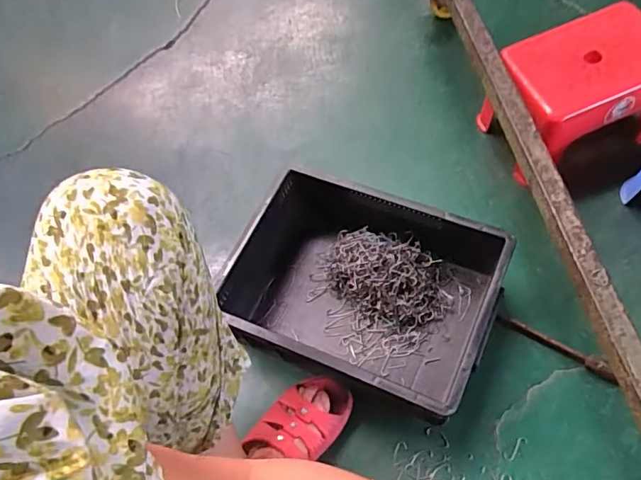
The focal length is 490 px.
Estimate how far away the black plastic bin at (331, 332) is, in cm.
67.5
